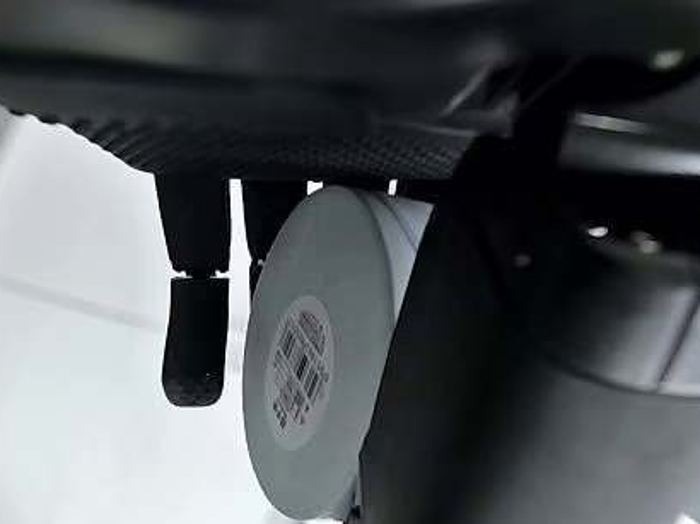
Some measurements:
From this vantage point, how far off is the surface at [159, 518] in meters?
Approx. 0.662 m.
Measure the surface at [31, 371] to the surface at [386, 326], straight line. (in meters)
Approx. 0.851 m.
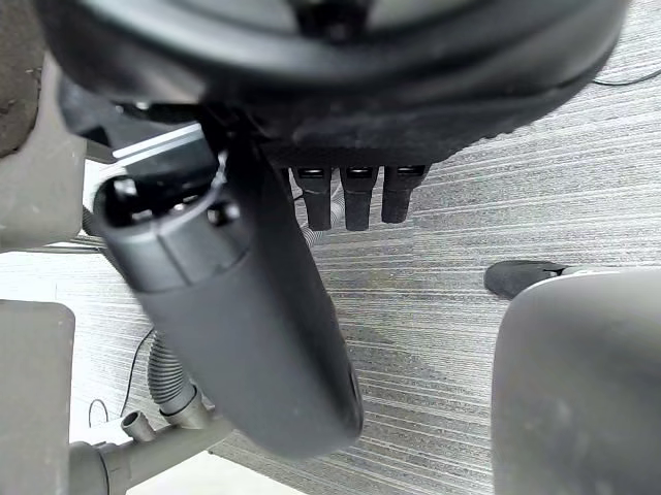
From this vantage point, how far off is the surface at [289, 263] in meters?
Approx. 0.061 m.
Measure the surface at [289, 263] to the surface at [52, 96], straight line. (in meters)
Approx. 0.229 m.
